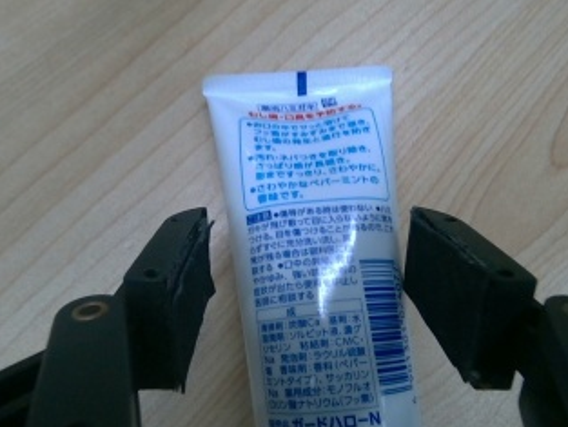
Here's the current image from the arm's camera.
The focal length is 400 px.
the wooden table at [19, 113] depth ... 13.0 centimeters
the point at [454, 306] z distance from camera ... 8.0 centimeters
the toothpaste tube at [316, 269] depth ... 9.9 centimeters
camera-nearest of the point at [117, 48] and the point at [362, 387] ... the point at [362, 387]
